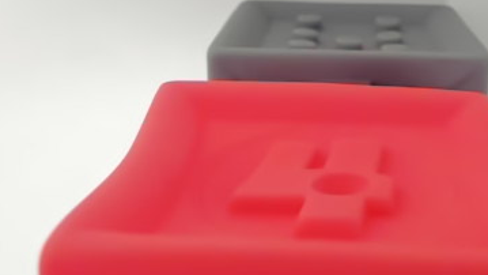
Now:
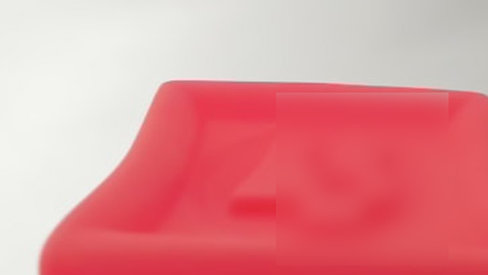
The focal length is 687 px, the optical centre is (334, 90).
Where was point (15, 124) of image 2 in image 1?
out of view
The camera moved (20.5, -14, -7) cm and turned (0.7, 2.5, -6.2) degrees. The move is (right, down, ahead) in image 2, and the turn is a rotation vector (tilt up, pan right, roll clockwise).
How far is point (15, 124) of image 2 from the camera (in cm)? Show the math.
Same point in image 1: out of view, so can't triangulate
Estimated depth ≈ 21.8 cm
